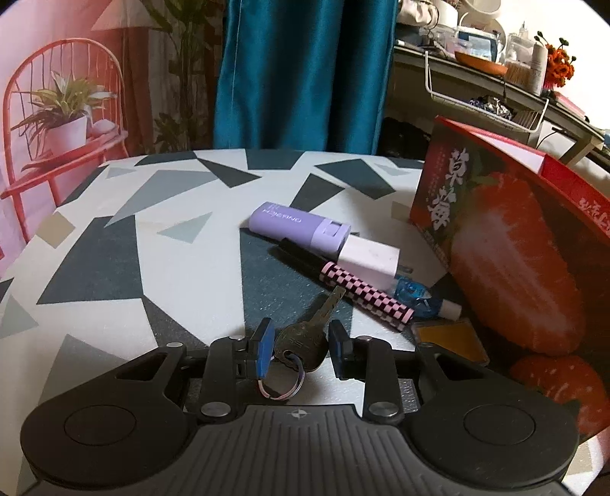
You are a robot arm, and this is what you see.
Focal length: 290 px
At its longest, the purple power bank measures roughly 9 centimeters.
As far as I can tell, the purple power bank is 25 centimeters from the camera.
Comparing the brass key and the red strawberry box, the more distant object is the red strawberry box.
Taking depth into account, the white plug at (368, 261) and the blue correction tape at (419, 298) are 5 centimeters apart.
